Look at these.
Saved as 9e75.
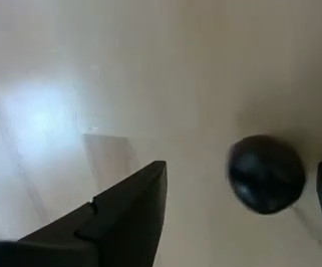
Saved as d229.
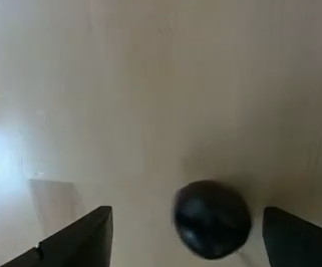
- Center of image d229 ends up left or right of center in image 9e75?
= right
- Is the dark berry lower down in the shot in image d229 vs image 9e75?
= yes
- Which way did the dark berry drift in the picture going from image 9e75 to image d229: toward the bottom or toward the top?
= toward the bottom
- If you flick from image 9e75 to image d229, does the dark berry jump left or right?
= left
